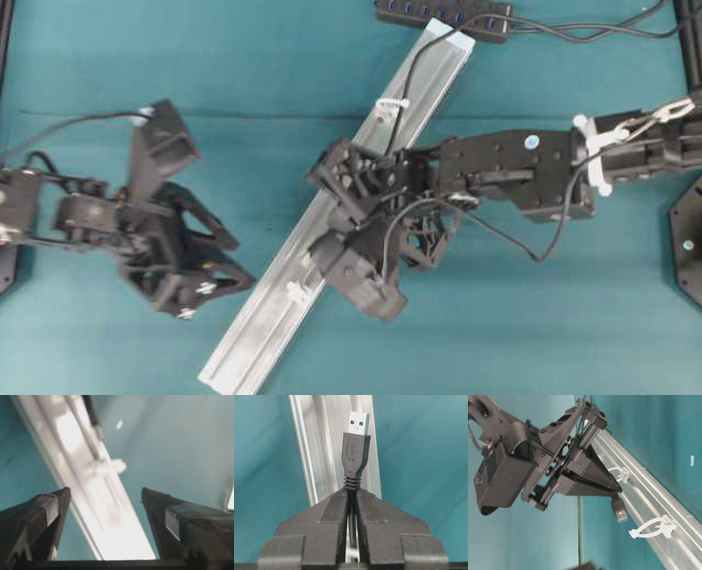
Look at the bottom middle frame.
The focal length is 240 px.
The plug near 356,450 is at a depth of 0.13 m.
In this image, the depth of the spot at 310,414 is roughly 0.17 m.
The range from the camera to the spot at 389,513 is 0.10 m.
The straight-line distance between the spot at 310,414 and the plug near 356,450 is 0.06 m.
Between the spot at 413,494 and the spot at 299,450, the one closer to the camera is the spot at 299,450.
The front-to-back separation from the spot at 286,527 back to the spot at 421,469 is 0.18 m.
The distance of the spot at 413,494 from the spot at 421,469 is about 0.03 m.
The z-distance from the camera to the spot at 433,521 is 0.29 m.
